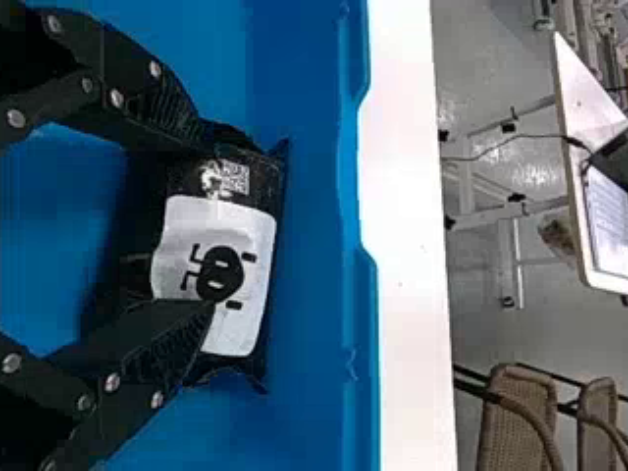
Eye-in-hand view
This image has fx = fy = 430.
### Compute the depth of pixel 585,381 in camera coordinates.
2683 mm

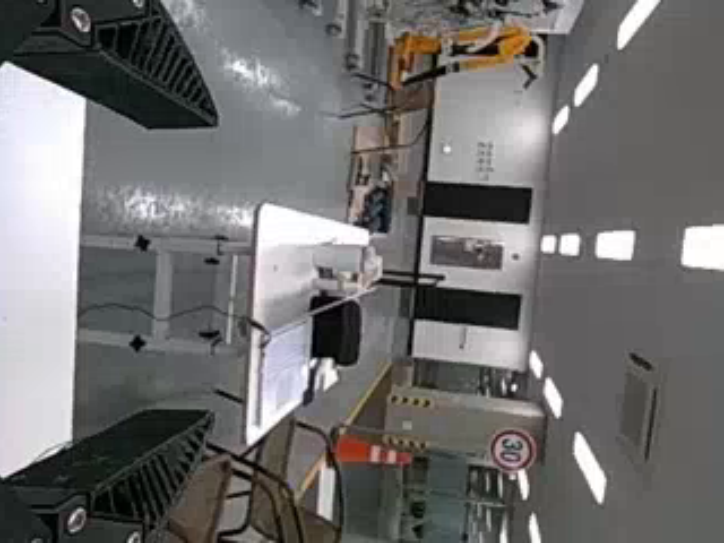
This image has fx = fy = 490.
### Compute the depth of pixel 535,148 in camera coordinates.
9449 mm

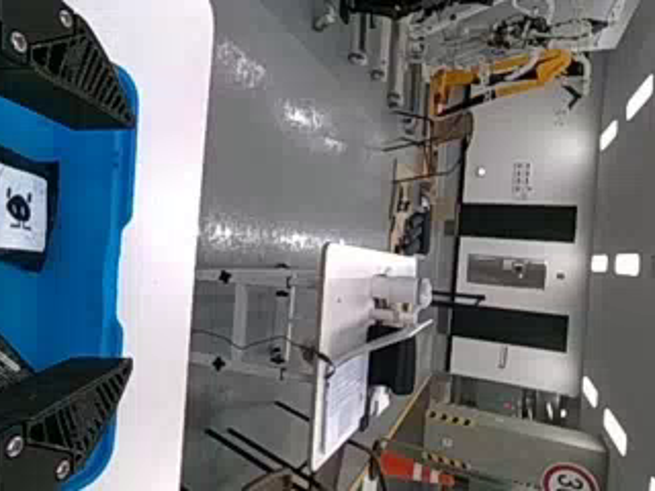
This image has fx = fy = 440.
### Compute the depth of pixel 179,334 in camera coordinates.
523 mm

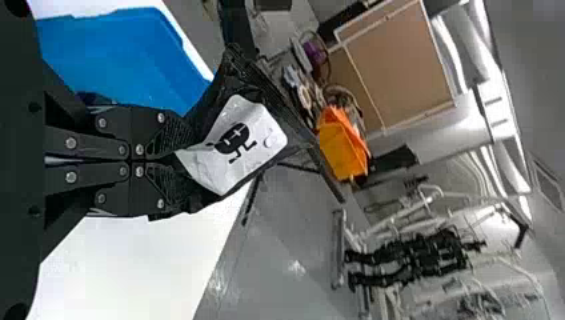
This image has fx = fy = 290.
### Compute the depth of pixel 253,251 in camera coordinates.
1944 mm

